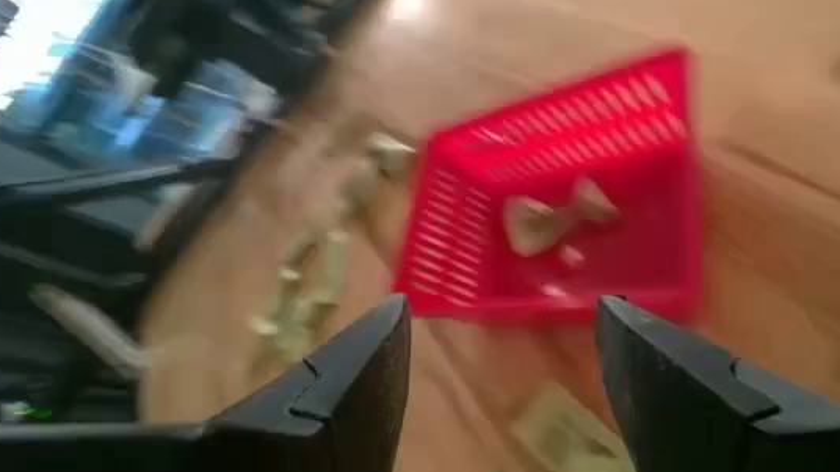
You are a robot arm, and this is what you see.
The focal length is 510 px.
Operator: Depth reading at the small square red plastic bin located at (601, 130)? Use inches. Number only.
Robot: 10.3
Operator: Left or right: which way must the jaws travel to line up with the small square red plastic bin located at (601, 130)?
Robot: right
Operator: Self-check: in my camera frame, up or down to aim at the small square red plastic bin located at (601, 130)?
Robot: up
